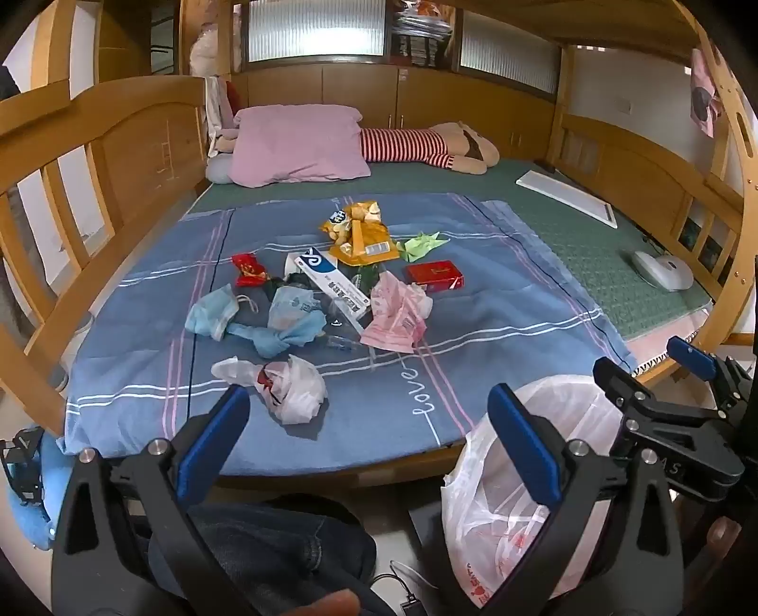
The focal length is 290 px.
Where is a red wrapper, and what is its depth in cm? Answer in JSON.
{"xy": [440, 275], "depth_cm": 49.2}
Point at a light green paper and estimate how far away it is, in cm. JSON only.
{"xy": [417, 247], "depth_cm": 54.5}
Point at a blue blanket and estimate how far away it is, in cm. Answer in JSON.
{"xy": [519, 323], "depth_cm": 43.5}
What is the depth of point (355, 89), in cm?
119.6
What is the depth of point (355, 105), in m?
1.252
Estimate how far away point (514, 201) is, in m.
0.897
